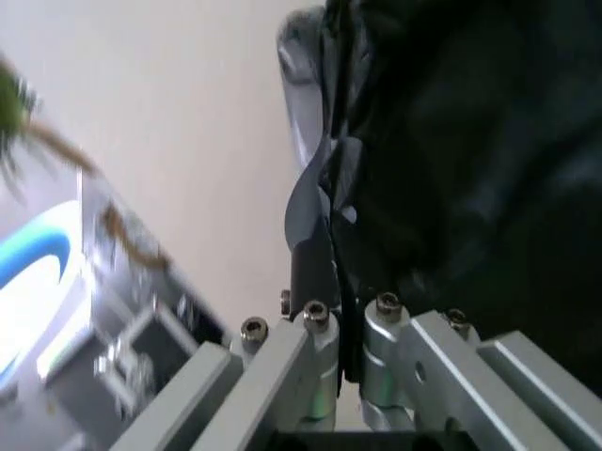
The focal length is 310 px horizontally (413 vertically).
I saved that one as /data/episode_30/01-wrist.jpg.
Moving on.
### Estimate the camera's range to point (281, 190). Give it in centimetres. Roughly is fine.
43 cm.

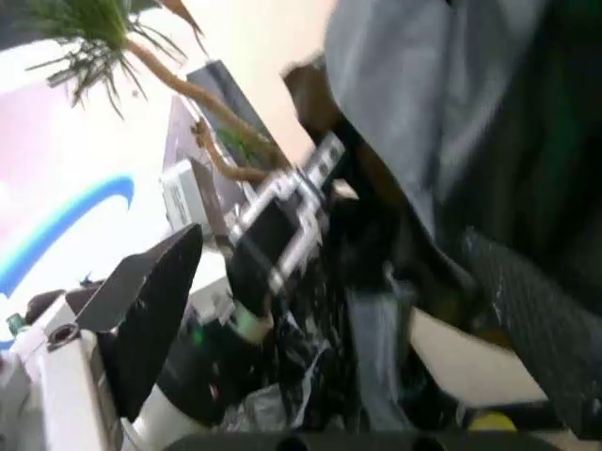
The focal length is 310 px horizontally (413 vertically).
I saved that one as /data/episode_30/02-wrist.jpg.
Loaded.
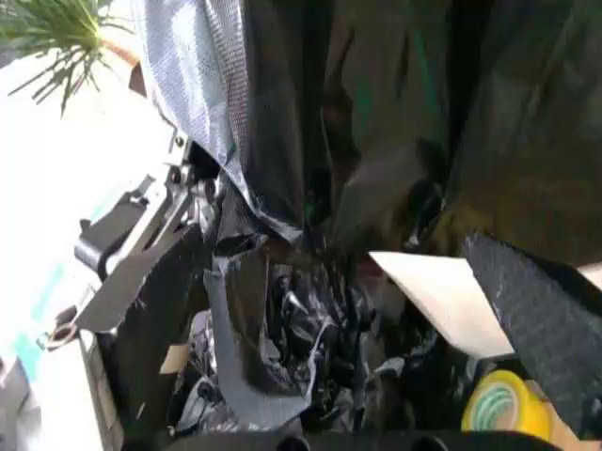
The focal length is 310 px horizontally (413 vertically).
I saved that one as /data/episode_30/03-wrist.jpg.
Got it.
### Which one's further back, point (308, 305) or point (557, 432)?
Point (308, 305).

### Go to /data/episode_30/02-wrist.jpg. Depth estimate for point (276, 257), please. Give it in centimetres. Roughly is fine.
19 cm.

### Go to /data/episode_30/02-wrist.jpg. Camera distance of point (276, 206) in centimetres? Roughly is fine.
20 cm.

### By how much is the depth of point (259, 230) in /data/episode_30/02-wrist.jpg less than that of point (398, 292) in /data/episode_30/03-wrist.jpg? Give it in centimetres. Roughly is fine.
48 cm.

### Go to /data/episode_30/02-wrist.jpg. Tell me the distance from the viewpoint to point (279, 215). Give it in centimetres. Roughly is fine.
20 cm.

